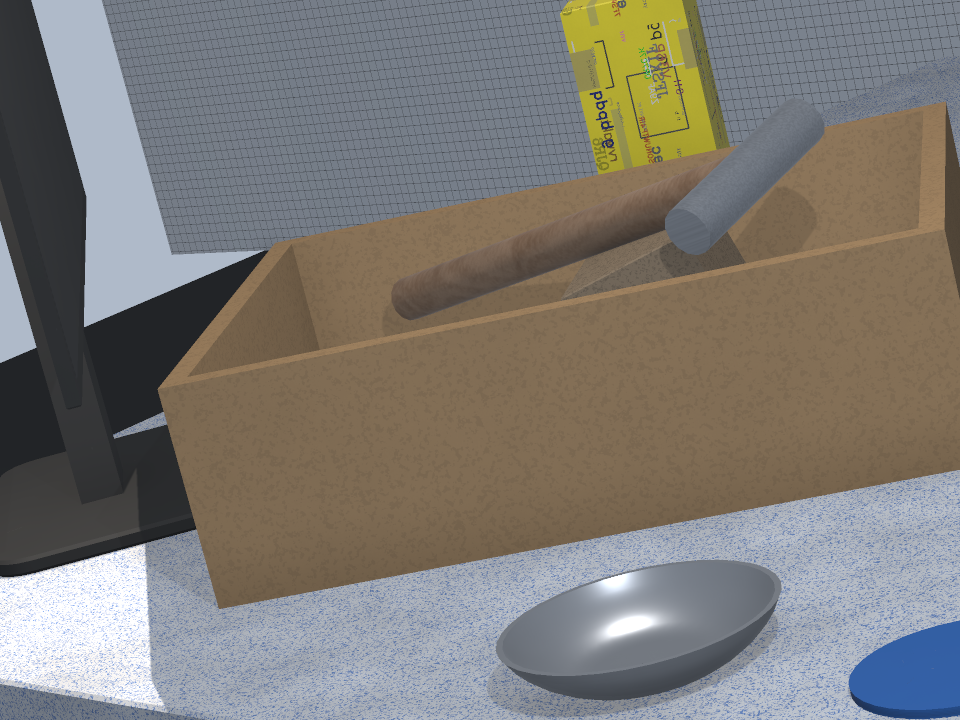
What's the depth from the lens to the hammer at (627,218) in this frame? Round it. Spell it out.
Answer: One hundred seventy centimetres
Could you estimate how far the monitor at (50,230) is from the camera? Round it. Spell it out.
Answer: One hundred seventy-one centimetres
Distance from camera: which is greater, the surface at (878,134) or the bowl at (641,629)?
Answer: The surface at (878,134)
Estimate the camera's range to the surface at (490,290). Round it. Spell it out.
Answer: One hundred eighty centimetres
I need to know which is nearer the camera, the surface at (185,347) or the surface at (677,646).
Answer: The surface at (677,646)
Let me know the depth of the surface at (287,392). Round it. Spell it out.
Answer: One hundred sixty-three centimetres
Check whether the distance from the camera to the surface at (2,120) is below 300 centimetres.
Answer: Yes
